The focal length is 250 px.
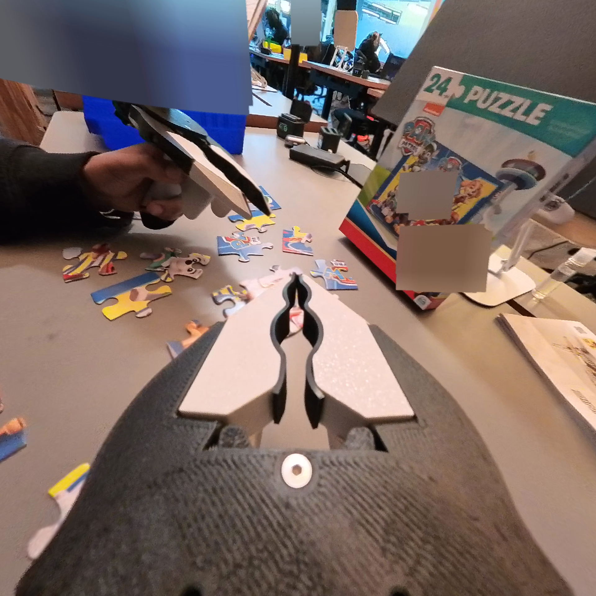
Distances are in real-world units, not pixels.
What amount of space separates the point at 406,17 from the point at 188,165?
24.798 ft

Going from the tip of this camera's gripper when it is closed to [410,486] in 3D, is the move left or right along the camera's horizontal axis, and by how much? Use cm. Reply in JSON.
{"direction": "right", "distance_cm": 2.1}

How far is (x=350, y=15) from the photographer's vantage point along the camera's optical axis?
2063 mm

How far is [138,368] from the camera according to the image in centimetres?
20.4

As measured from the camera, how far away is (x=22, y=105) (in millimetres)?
1267

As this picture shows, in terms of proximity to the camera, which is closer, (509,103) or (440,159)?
(509,103)

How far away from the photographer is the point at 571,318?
361 millimetres

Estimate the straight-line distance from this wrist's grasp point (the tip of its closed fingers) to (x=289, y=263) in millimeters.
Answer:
186

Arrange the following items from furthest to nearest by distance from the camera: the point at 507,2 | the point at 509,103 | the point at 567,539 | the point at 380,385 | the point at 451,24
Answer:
1. the point at 451,24
2. the point at 507,2
3. the point at 509,103
4. the point at 567,539
5. the point at 380,385

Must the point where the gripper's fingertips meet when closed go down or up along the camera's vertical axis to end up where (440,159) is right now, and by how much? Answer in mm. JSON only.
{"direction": "up", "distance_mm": 140}

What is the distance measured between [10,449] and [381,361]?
0.756 ft

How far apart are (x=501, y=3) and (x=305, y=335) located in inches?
19.19

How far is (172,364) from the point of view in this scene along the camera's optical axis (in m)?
0.078

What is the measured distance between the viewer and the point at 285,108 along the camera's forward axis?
92.7 cm

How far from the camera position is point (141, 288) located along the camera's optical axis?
0.856ft

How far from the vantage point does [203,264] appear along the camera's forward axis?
0.303 meters

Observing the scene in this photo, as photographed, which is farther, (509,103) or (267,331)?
(509,103)

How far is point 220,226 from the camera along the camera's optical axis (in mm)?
367

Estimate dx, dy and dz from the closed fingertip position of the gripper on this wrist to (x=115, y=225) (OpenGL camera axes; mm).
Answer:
(-232, 78, -165)

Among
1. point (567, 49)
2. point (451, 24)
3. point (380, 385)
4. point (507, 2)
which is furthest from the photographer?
point (451, 24)

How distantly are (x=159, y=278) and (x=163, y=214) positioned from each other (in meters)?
0.071

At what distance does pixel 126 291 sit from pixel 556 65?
0.500 m

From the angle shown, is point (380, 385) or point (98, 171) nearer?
point (380, 385)

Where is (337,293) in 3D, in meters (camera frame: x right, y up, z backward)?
(0.049, 0.006, -0.311)

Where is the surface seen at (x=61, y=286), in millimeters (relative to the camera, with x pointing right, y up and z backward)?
(-232, 11, -245)

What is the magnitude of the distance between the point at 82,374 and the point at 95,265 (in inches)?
5.21

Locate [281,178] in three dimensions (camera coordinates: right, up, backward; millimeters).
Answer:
(-35, 254, -531)
